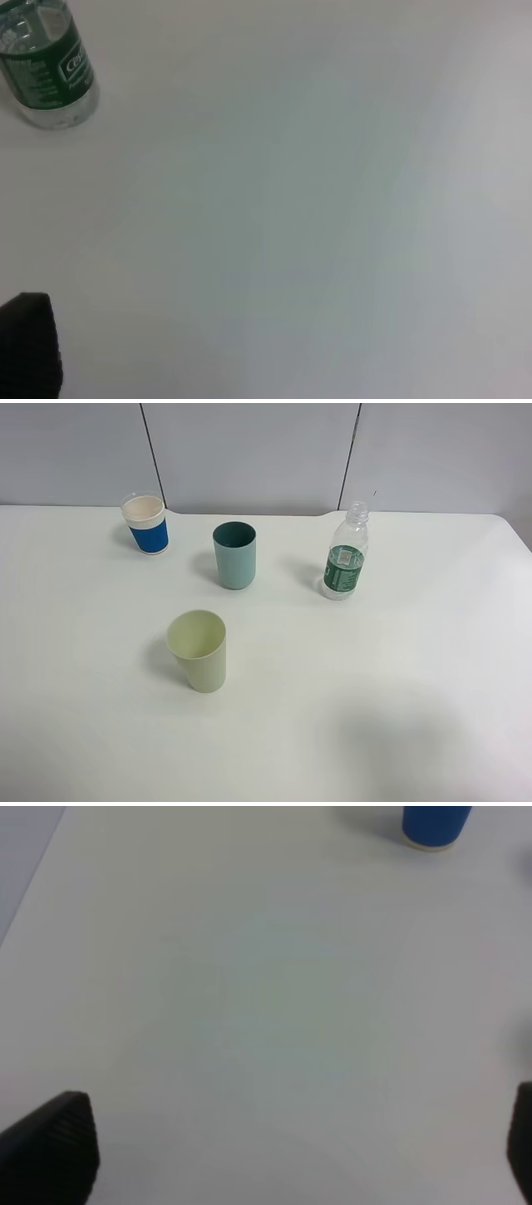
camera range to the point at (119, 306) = 36.5 centimetres
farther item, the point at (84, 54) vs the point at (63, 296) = the point at (84, 54)
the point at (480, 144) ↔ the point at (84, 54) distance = 29.2 centimetres
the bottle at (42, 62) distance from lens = 39.7 centimetres
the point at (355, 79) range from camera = 47.6 centimetres
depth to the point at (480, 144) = 43.6 centimetres
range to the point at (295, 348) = 34.8 centimetres
